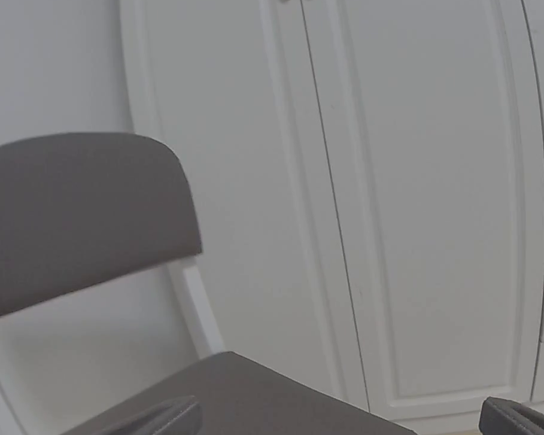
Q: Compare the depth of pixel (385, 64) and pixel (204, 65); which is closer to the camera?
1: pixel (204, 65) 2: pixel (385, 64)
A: 2
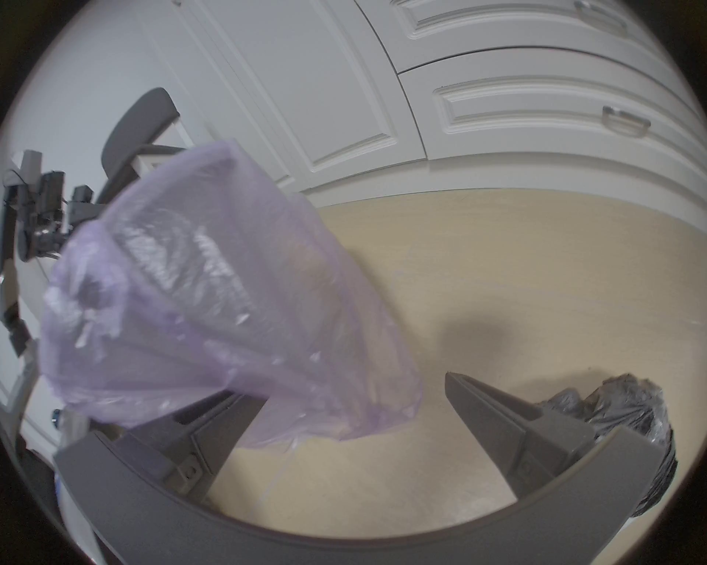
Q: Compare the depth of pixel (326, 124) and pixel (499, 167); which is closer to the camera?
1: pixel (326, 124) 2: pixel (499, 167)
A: 2
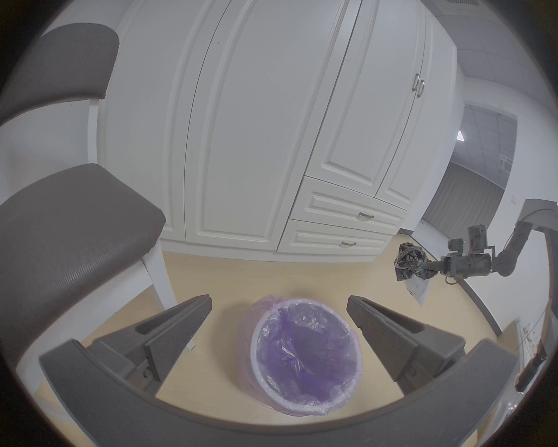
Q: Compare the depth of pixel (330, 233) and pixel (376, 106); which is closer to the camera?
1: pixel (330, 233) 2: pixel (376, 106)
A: 2
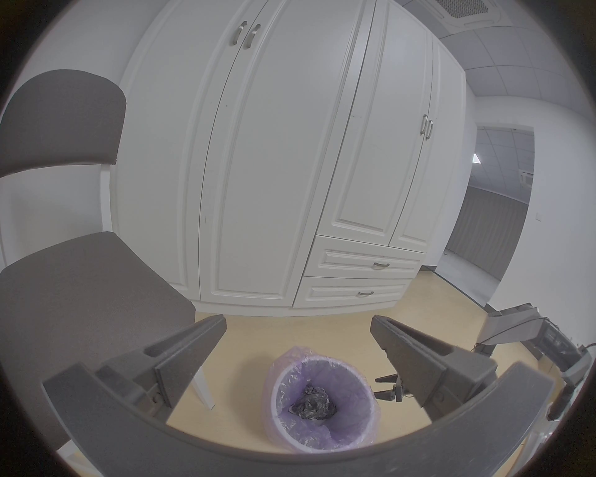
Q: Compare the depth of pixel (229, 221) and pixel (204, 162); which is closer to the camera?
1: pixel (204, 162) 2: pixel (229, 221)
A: 1
